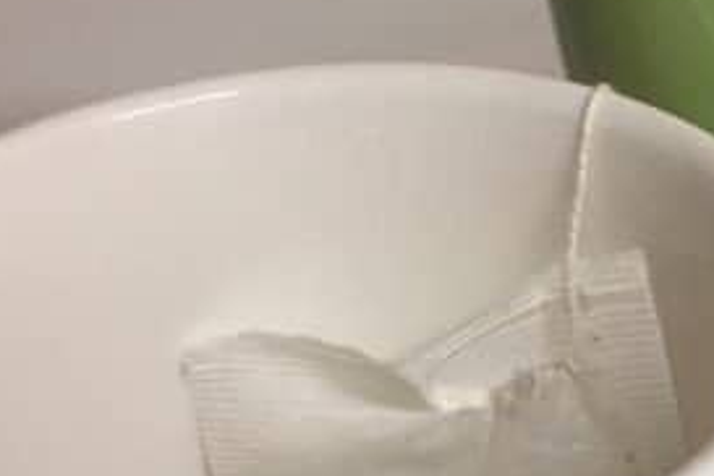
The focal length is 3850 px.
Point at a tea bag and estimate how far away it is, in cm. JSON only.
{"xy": [438, 432], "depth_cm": 40.1}
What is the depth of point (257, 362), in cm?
39.7
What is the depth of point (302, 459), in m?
0.400
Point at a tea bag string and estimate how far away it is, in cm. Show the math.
Pixel: (579, 207)
Edge pixels: (571, 336), (592, 85)
Size in the image = sqrt((592 - 571)^2 + (336 - 85)^2) = 252 px
Physical size ≈ 2.5 cm
Distance from the camera = focal length * physical size / size in the image = 3850 * 2.5 / 252 = 38.2 cm
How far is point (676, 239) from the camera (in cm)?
38.1
